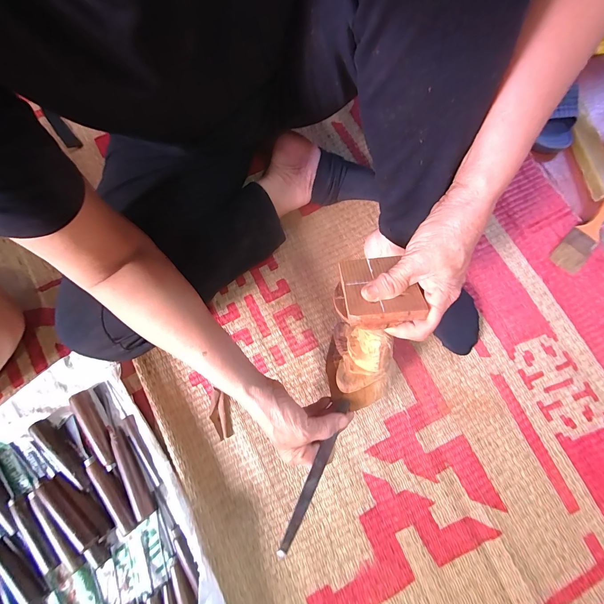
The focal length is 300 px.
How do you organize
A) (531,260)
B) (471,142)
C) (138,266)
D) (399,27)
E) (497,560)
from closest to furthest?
(399,27) → (471,142) → (138,266) → (497,560) → (531,260)

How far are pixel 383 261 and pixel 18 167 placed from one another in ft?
0.950

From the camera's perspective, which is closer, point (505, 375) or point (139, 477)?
point (139, 477)

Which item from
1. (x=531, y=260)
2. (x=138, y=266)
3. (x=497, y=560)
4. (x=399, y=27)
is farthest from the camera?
(x=531, y=260)

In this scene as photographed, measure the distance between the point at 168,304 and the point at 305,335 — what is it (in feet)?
0.689

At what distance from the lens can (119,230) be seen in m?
0.294

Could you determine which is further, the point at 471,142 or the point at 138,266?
the point at 138,266

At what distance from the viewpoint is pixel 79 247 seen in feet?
0.823

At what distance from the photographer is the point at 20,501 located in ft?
1.283

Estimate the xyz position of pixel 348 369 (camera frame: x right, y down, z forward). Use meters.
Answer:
(0.056, 0.081, 0.365)

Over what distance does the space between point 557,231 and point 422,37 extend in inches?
18.39

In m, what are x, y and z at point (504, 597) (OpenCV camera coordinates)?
(0.256, 0.373, 0.381)

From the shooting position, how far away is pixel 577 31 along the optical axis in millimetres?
195

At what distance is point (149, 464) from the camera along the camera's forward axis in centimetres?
40.9

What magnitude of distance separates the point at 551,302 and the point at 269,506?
51.1 centimetres

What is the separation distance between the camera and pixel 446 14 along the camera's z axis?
162mm

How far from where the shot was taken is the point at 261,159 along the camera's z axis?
501 millimetres

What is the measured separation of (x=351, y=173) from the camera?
17.96 inches

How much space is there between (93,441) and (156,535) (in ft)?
0.489

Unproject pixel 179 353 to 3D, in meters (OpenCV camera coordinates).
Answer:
(-0.135, 0.057, 0.331)

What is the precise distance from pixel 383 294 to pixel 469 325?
0.818ft

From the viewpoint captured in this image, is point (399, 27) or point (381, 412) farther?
point (381, 412)

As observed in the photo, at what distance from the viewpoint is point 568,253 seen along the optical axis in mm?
468
